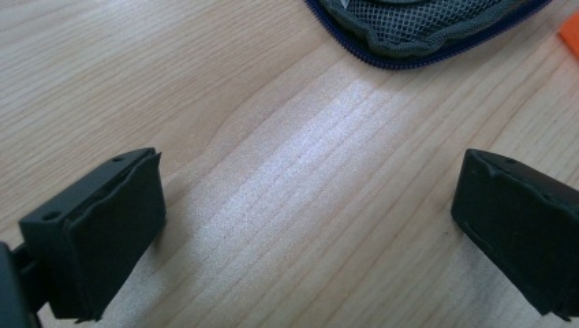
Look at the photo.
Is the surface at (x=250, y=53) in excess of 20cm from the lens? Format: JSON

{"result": false}

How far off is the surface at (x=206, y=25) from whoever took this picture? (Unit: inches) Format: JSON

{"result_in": 5.1}

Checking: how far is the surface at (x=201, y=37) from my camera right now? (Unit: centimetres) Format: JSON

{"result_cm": 12.6}

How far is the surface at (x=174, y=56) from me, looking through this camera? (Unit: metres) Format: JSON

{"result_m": 0.122}

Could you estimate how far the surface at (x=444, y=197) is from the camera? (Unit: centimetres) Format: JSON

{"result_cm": 10.0}

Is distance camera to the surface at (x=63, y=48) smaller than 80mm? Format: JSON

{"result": false}

